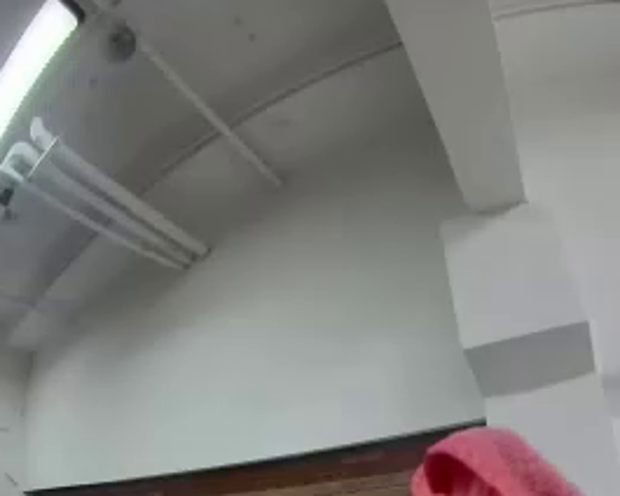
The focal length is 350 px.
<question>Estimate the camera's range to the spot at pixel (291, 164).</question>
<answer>235 centimetres</answer>
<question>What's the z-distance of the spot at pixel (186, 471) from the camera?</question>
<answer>174 centimetres</answer>
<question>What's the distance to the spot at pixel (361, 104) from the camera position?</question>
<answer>200 centimetres</answer>
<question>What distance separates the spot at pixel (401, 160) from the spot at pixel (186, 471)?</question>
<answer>199 centimetres</answer>
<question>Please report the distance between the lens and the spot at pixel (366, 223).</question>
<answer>181 centimetres</answer>
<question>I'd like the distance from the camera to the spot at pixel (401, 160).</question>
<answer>193 centimetres</answer>
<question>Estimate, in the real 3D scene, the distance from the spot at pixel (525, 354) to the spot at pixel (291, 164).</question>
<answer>182 centimetres</answer>
